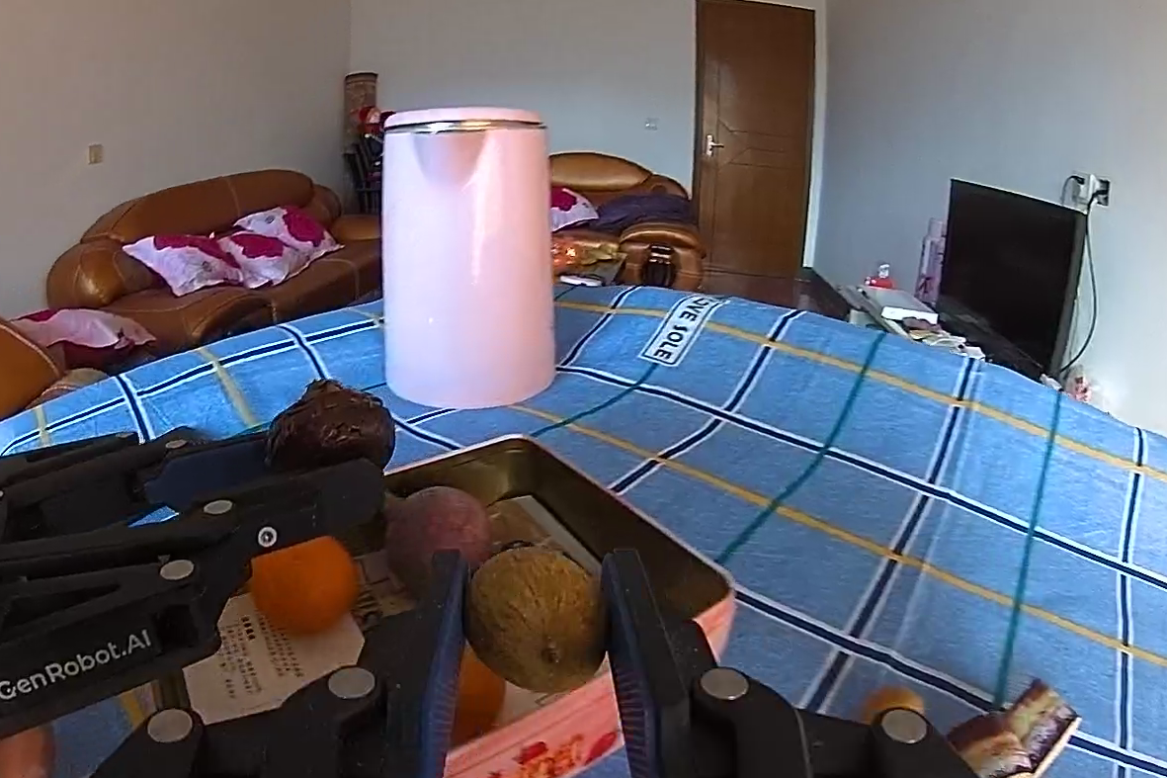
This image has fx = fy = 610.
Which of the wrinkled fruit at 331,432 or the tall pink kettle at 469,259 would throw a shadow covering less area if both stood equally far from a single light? the wrinkled fruit
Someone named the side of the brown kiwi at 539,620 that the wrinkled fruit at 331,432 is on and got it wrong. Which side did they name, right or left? right
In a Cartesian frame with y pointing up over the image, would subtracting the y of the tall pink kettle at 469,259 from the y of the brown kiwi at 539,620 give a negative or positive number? negative
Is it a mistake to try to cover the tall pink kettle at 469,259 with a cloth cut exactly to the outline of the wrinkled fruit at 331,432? yes
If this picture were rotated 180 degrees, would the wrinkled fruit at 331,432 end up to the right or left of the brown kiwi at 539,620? right
